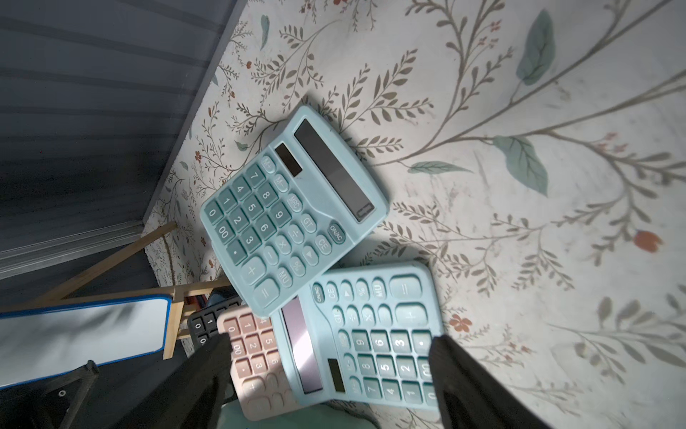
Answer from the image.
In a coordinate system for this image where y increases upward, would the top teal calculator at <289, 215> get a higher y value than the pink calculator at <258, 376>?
yes
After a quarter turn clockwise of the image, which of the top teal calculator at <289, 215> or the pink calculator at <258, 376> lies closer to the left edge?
the pink calculator
